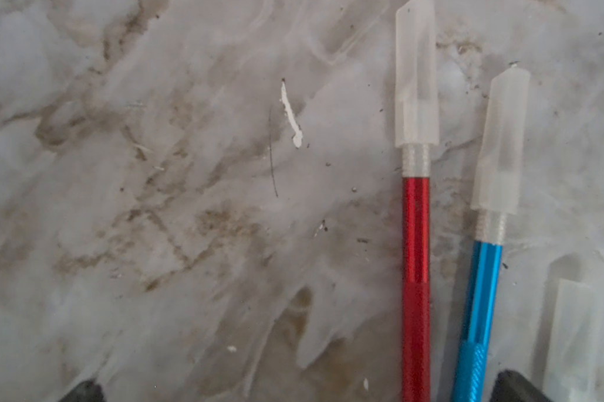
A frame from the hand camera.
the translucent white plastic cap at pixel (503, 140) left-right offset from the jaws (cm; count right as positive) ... 6.2
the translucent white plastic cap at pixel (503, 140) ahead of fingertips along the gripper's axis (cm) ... 4.6
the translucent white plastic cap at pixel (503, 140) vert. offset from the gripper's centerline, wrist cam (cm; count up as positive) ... 4.4
